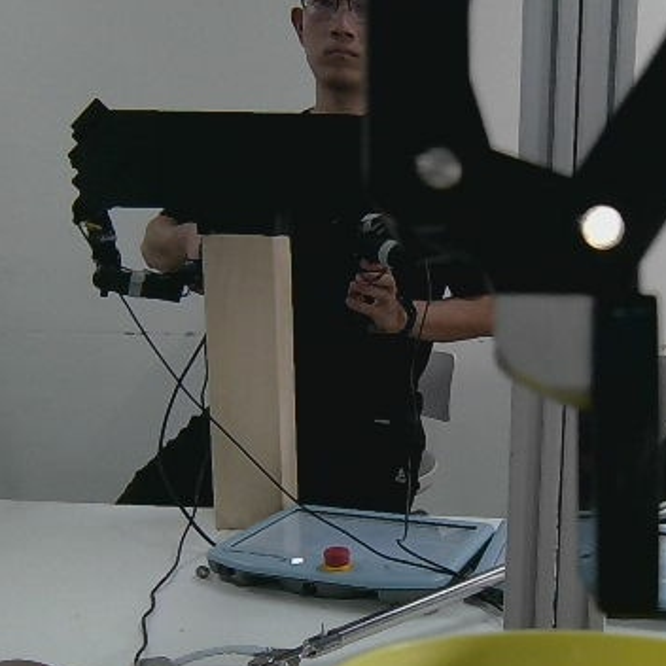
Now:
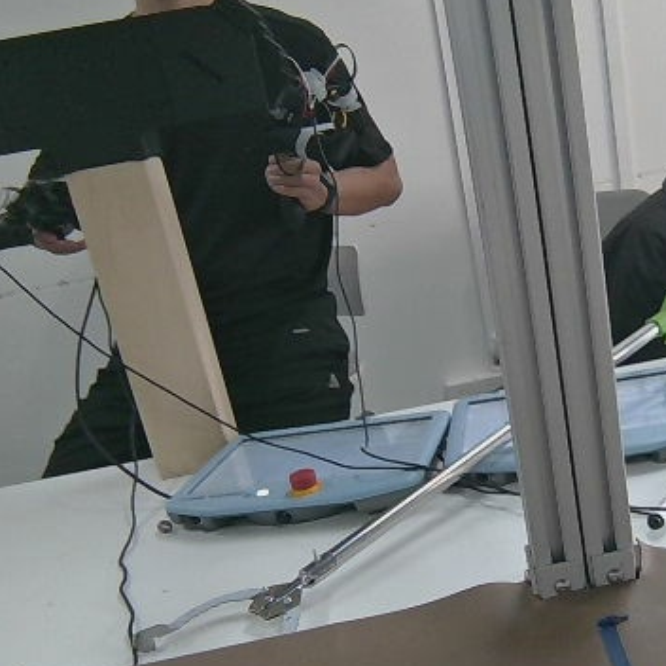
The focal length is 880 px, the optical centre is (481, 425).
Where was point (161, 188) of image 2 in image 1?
[283, 263]
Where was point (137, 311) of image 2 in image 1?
[233, 369]
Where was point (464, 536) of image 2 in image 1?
hidden
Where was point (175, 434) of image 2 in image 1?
[238, 489]
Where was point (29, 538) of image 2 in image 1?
[80, 552]
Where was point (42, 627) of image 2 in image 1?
[62, 634]
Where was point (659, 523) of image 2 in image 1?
out of view
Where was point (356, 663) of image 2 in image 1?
out of view
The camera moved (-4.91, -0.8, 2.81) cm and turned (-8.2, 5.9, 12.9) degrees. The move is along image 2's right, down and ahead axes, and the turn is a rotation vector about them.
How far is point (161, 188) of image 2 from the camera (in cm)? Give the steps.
In image 1: (283, 263)
Lens distortion: small
Corrected for the turn = (283, 263) rotated by (8.2, -5.9, -12.9) degrees = (129, 185)
Disparity in x = 129 - 161 = -32 px
Pixels from centre = 129 - 481 = -352 px
Depth = (focal length · move right - pixels from centre · move ahead) / disparity = (880 · (-4.91) - (-352) · 2.81) / (-32) = (-4320.8 - (-989.12)) / (-32) = -3331.68 / (-32) = 104.1 cm
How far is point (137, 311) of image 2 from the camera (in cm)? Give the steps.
In image 1: (233, 369)
Lens distortion: small
Corrected for the turn = (233, 369) rotated by (8.2, -5.9, -12.9) degrees = (107, 308)
Disparity in x = 107 - 137 = -30 px
Pixels from centre = 107 - 481 = -374 px
Depth = (focal length · move right - pixels from centre · move ahead) / disparity = (880 · (-4.91) - (-374) · 2.81) / (-30) = (-4320.8 - (-1050.94)) / (-30) = -3269.86 / (-30) = 109.0 cm
